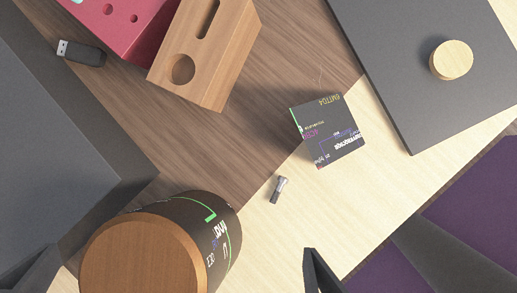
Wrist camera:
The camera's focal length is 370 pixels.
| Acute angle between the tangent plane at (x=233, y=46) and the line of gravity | 0° |
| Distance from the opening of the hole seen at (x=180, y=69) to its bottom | 1.2 centimetres |
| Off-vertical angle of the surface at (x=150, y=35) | 0° |
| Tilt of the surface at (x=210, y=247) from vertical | 0° |
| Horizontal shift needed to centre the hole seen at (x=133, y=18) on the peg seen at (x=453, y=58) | 22.6 centimetres |
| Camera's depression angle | 82° |
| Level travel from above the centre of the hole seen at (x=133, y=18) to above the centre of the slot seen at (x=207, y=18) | 5.8 centimetres |
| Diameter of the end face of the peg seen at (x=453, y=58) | 2.6 centimetres |
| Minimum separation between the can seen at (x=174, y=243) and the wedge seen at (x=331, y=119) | 7.4 centimetres |
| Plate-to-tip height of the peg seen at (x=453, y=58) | 1.0 centimetres |
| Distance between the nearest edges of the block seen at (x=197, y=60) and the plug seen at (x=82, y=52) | 6.5 centimetres |
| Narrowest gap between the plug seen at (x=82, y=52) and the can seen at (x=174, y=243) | 12.4 centimetres |
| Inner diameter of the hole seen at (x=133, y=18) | 0.6 centimetres |
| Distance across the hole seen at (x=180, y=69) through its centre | 2.1 centimetres |
